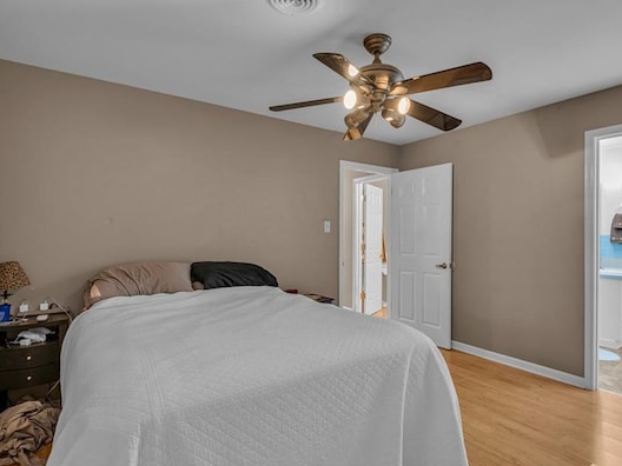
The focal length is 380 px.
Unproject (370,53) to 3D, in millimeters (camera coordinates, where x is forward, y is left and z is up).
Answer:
(2411, -379, 1131)

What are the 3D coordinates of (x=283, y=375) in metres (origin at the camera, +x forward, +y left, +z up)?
(1.39, 0.10, -0.52)

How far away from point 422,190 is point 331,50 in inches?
93.8

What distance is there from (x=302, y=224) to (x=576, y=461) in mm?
2924

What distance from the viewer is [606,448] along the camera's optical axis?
2.17m

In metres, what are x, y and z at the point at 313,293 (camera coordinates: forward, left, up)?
(4.15, -0.04, -0.66)

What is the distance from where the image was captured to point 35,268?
278 cm

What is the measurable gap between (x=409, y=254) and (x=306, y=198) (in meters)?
1.45

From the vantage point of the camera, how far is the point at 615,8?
1956 millimetres

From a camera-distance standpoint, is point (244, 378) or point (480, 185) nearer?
point (244, 378)

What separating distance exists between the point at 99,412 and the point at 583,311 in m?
3.50

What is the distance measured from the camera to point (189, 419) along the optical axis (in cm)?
118

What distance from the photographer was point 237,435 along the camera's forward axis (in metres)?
1.26

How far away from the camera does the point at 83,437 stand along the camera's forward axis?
108cm

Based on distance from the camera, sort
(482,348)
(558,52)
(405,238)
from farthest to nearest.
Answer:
(405,238) → (482,348) → (558,52)

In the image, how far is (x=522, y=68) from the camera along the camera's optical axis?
2.67m

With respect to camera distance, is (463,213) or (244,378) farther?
(463,213)

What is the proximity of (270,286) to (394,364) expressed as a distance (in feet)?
5.71

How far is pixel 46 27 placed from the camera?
91.8 inches

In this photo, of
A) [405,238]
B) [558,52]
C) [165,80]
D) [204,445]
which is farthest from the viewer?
[405,238]

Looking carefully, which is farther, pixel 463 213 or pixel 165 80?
pixel 463 213

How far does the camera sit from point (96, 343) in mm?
1680

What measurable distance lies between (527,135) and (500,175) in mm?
436
